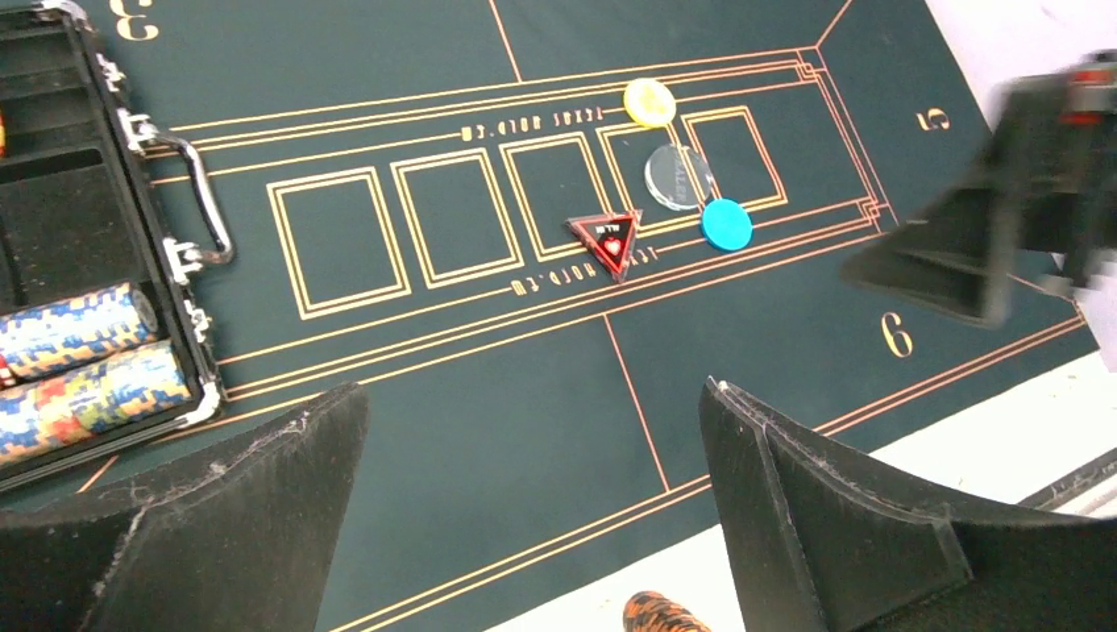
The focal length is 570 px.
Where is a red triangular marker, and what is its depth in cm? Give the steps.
Location: (602, 231)
Edges: (602, 215), (611, 274)
Span in the image = √((611 − 602)² + (274 − 215)²) = 60 px
Actual span ≈ 5.1 cm
Depth = focal length × actual span / span in the image = 570 × 5.1 / 60 = 48.5 cm
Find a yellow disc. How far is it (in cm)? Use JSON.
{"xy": [650, 99], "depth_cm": 53.4}
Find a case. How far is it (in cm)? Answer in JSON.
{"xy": [87, 240], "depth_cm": 37.2}
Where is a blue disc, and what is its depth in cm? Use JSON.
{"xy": [727, 223], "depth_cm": 52.2}
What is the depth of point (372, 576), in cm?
37.7
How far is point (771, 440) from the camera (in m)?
0.104
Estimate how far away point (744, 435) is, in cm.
11.7
